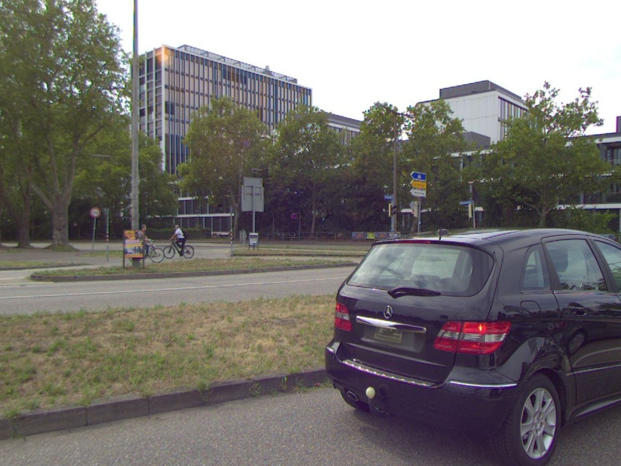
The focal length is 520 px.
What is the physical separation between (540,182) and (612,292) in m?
45.1

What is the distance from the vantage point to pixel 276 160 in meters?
55.7

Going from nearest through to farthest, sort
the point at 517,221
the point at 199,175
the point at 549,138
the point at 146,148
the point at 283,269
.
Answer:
the point at 283,269, the point at 549,138, the point at 517,221, the point at 199,175, the point at 146,148

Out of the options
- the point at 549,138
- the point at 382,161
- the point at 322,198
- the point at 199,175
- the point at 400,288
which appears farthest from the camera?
the point at 199,175

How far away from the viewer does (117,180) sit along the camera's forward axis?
76.8m

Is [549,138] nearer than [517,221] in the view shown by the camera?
Yes

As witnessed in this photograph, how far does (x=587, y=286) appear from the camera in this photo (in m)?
4.08

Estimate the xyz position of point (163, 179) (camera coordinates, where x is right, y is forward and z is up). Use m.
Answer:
(-21.71, 77.74, 7.59)

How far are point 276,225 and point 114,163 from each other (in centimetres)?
2587

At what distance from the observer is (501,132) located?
4426cm

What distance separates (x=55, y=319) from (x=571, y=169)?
40.7 m

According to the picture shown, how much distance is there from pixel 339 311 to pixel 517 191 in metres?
44.0

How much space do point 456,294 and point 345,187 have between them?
2109 inches

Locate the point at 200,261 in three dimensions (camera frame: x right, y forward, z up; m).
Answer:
(-4.13, 19.65, -1.03)

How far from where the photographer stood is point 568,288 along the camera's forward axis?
3.84 m

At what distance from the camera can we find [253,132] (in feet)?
214

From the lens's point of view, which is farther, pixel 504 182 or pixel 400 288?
pixel 504 182

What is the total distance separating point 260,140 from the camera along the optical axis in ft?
191

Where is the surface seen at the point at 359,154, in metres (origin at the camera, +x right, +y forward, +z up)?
(4.58, 48.32, 6.99)

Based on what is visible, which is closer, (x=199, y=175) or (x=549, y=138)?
(x=549, y=138)

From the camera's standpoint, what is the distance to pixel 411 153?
1819 inches

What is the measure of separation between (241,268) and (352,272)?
1423cm

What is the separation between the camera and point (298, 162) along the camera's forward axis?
5536cm
